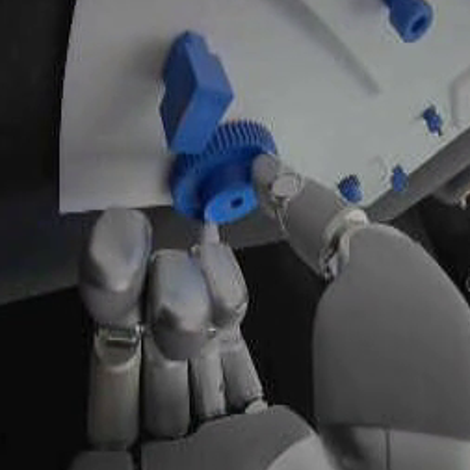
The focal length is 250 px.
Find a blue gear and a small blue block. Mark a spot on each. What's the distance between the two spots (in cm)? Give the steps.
Blue gear: at (214, 182), depth ≈ 11.7 cm
Small blue block: at (199, 93), depth ≈ 5.8 cm
Difference in the image plane ≈ 0.9 cm
Depth difference = 11.7 - 5.8 = 5.9 cm
Straight-line distance = sqrt(difference in the image plane^2 + depth difference^2) = sqrt(0.9^2 + 5.9^2) = 6.0 cm
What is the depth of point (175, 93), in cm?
6.4
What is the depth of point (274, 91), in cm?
10.4
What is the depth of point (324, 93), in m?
0.118
